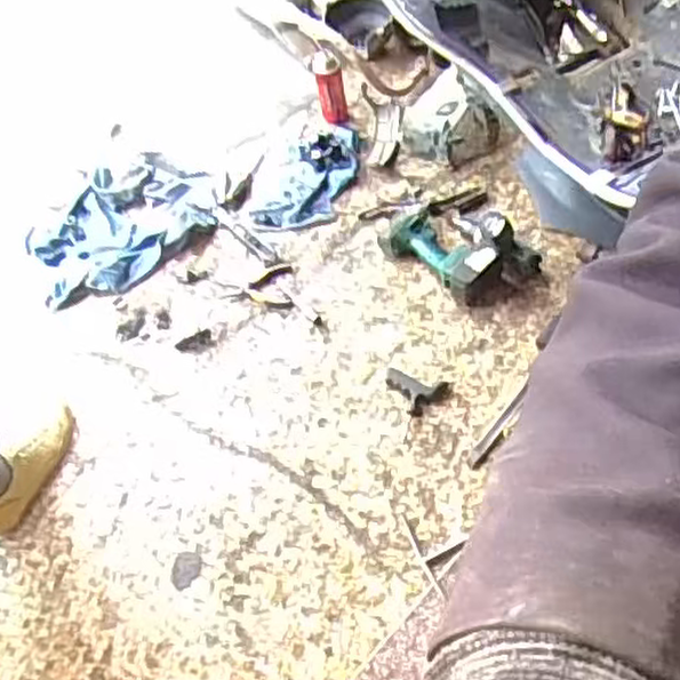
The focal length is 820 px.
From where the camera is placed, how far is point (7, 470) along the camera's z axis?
4.710ft

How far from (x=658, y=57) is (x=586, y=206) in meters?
0.33

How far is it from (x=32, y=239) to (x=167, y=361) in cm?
46.7

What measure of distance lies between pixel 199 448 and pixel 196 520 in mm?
145

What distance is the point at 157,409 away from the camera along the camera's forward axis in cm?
158.7

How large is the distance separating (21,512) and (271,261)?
2.241ft

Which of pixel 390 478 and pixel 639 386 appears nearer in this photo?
pixel 639 386

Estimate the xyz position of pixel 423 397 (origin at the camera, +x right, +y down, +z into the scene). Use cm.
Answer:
(15.5, 10.6, 151.3)

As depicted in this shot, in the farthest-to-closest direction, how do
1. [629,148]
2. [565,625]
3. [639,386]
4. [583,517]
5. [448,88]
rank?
[448,88] > [629,148] > [639,386] > [583,517] > [565,625]

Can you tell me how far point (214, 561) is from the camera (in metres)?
1.39

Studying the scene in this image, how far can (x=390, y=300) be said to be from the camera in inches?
65.58

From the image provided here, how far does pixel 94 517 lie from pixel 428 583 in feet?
1.97

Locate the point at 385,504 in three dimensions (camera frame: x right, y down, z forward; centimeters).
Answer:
(7.9, 28.6, 140.8)

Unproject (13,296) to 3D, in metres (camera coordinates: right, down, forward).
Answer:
(-0.671, -0.086, 1.777)

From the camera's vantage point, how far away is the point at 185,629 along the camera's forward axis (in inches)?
52.19

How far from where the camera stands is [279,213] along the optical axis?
72.33 inches

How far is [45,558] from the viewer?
1441mm

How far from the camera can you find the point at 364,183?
185.4 centimetres

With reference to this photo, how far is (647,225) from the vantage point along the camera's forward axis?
0.26m

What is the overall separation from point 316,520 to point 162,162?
36.59 inches

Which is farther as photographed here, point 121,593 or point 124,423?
point 124,423

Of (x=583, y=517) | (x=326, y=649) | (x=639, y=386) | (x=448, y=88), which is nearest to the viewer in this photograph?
(x=583, y=517)

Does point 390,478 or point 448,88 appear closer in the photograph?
point 390,478
